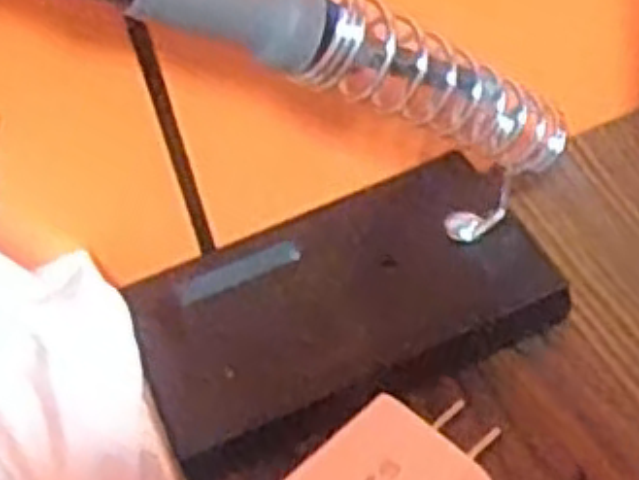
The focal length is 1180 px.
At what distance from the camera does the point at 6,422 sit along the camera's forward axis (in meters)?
0.266

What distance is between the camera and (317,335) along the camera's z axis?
329 mm

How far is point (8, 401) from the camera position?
0.881 feet

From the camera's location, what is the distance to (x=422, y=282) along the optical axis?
1.099 ft

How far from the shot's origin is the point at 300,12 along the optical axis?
0.266m

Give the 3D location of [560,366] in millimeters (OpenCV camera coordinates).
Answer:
(66, 34, 319)

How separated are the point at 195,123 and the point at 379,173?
6.5 centimetres

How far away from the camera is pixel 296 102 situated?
33.0cm

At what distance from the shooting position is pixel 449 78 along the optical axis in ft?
0.951

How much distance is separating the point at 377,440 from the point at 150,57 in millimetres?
110

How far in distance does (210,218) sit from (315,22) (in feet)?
0.293

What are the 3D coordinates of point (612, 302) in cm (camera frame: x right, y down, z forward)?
(8.3, 1.8, 32.9)

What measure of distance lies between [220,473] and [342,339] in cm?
5.0

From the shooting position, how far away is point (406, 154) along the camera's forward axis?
0.358 metres

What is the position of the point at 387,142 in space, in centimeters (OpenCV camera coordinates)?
(2.1, -2.9, 35.3)

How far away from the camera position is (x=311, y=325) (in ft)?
1.085
